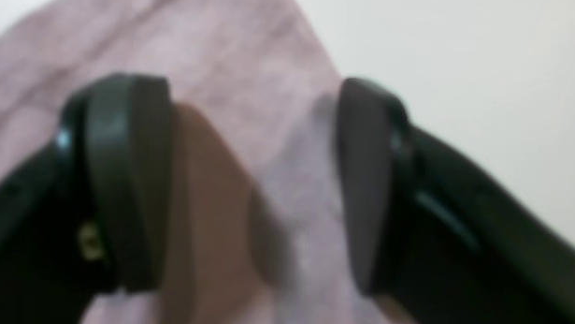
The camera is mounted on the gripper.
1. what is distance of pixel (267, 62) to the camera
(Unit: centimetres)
Roughly 11.4 cm.
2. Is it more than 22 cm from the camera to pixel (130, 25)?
No
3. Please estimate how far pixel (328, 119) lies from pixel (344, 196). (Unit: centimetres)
Roughly 1.7 cm in a straight line.
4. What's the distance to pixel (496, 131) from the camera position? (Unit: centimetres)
Approximately 11.6 cm.
